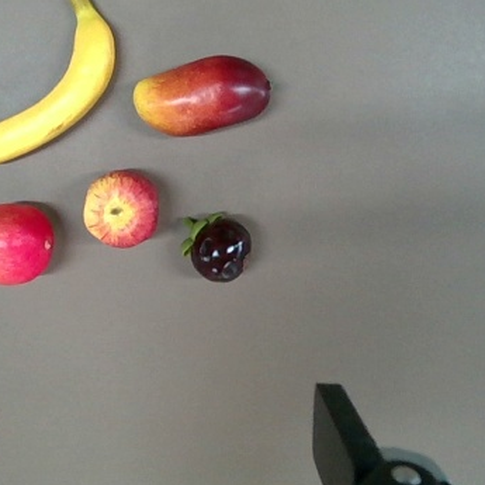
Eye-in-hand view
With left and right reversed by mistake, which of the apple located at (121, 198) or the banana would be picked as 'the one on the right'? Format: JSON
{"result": "the banana"}

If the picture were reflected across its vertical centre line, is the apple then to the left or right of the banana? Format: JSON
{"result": "left"}

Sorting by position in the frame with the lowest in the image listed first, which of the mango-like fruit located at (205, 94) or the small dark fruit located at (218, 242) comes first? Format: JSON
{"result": "the small dark fruit"}

